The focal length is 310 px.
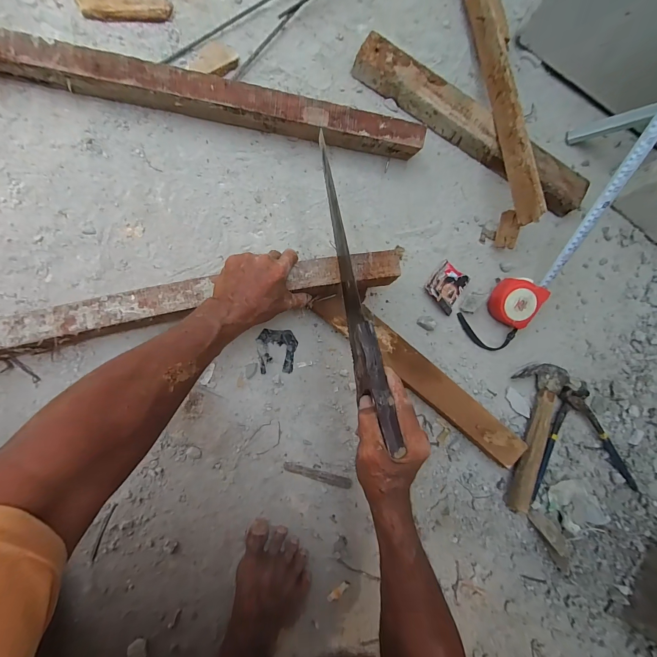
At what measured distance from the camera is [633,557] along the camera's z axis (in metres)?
0.555

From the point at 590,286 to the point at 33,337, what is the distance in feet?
2.959

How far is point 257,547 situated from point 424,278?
49.4cm

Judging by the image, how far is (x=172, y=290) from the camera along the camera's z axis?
1.288 ft

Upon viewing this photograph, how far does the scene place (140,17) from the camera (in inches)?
20.18

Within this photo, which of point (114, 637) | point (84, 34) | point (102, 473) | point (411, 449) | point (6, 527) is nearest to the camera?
point (6, 527)

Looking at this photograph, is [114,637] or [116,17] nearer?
[114,637]

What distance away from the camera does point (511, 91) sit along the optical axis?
1.704ft

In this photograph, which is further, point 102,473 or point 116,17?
point 116,17

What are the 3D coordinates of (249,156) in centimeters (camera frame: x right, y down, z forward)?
(-13.3, -28.9, 51.9)

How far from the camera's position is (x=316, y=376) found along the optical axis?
49.5cm

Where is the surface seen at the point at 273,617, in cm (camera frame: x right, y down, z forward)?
(-7.5, 39.7, 42.3)

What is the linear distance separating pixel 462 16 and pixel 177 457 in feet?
3.150

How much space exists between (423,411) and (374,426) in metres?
0.235

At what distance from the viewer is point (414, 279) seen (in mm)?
542

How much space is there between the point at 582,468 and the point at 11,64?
111.5 cm

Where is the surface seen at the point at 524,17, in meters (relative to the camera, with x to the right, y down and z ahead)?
(0.393, -0.624, 0.618)

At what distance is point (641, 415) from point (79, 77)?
1099 millimetres

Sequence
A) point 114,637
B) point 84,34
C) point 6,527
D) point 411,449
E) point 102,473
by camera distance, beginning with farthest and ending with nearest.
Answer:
point 84,34, point 114,637, point 411,449, point 102,473, point 6,527

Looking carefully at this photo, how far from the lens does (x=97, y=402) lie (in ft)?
0.721

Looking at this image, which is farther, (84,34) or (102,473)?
(84,34)

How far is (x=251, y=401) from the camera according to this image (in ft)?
1.551

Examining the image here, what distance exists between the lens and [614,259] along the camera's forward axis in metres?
0.619
